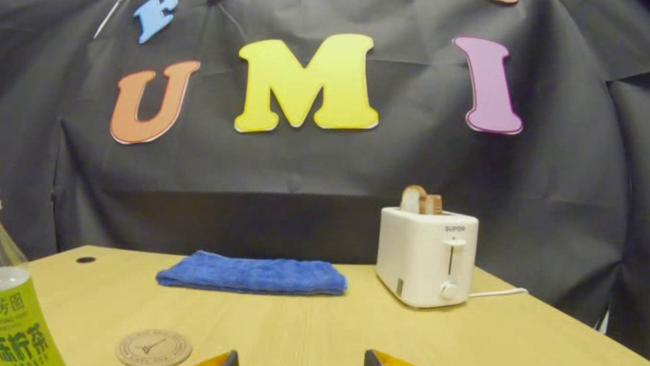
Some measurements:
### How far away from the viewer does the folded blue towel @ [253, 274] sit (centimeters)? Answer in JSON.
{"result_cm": 49.1}

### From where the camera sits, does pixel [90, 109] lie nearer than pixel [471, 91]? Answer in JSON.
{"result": false}

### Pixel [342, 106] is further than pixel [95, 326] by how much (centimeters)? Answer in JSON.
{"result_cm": 43.9}

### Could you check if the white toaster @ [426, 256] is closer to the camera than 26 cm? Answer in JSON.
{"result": false}

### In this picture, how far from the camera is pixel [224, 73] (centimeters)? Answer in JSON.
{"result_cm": 73.0}

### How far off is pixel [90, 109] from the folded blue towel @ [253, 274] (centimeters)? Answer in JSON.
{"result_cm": 91.9}

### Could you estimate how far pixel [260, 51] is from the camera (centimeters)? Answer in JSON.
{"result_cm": 72.5}

